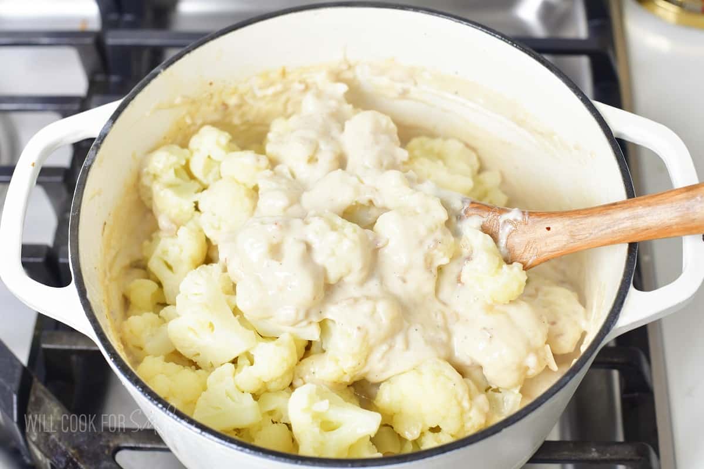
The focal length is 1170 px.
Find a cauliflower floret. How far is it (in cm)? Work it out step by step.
Position in the image: (275, 274)
Opposite edges: (253, 218), (303, 338)
Size in the image = √((303 - 253)² + (338 - 218)²) = 130 px
Actual size ≈ 5.3 cm
Distance = focal length · actual size / size in the image = 1170 · 5.3 / 130 = 47.7 cm
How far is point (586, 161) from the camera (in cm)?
51.6
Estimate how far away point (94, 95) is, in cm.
58.2
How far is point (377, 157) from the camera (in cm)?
52.7
